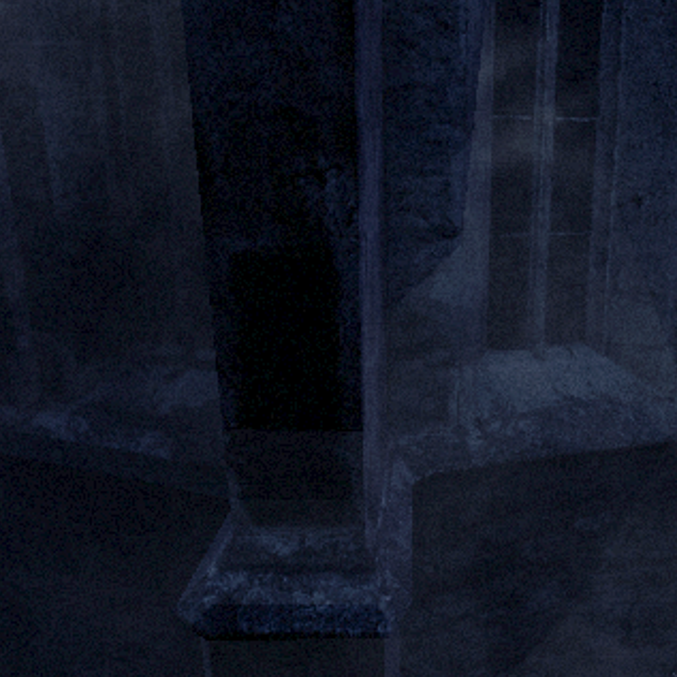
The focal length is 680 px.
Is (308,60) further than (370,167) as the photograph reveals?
No

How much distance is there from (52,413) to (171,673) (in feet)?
5.95

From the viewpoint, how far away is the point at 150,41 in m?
4.25

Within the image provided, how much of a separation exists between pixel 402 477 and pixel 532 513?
34.6 inches

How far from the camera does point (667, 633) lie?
4009mm

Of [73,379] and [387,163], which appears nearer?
[387,163]

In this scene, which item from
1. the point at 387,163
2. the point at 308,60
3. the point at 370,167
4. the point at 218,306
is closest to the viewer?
the point at 308,60

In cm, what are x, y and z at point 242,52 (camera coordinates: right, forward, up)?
(-27, 214, 83)

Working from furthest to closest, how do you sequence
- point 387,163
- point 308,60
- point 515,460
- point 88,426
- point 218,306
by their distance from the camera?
point 88,426 → point 515,460 → point 387,163 → point 218,306 → point 308,60

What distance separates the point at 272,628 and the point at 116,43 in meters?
3.59

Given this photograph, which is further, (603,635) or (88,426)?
(88,426)

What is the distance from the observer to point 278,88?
215 centimetres

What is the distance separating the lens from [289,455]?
7.78 ft

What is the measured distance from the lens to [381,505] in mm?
2859

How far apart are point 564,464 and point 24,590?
11.6 feet

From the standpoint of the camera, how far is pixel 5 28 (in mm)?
4393

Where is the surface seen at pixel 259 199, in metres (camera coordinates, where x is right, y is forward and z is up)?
(-0.23, 2.22, 0.42)

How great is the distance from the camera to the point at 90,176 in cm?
449

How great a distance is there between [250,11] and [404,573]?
195 centimetres

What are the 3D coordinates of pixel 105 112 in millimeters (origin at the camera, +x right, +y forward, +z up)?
(-1380, 4452, 1340)

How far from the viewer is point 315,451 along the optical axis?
2.36 m

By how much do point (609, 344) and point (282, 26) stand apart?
9.61 feet

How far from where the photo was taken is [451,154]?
346cm
